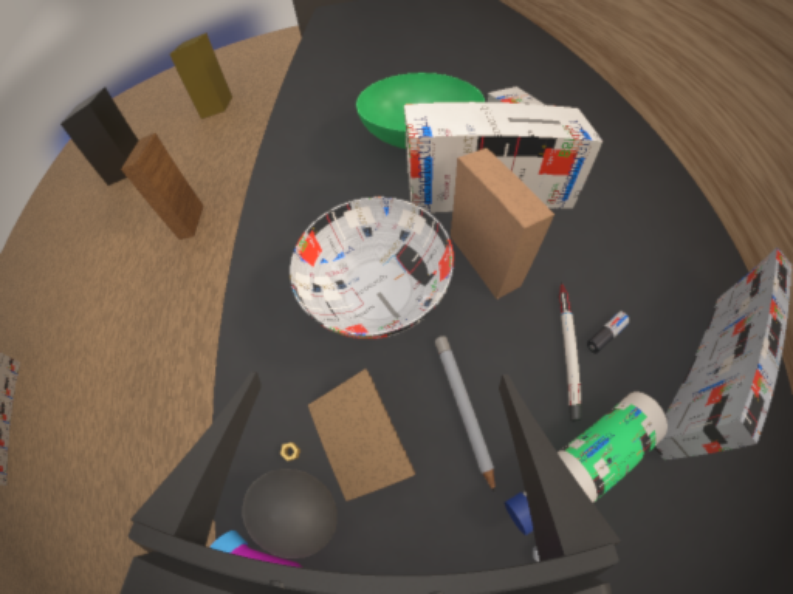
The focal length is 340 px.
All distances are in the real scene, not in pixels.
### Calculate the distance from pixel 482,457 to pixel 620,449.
10 centimeters

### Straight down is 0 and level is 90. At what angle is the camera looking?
28 deg

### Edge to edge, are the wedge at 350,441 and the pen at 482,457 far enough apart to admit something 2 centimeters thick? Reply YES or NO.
YES

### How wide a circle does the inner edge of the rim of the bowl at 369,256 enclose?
13 centimeters

